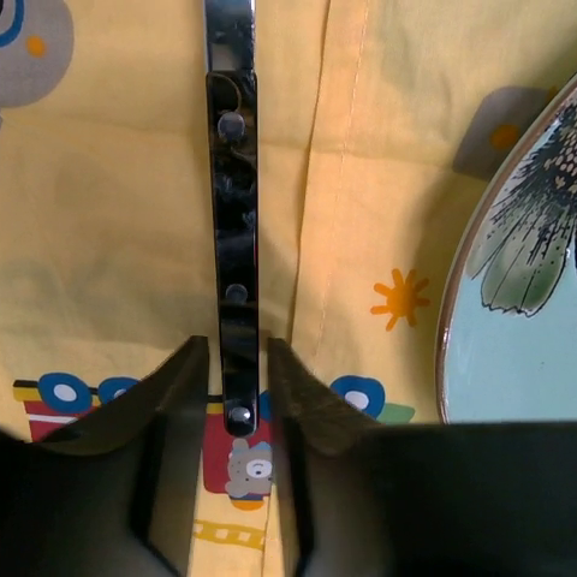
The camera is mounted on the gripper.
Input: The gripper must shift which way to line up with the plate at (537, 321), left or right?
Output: Right
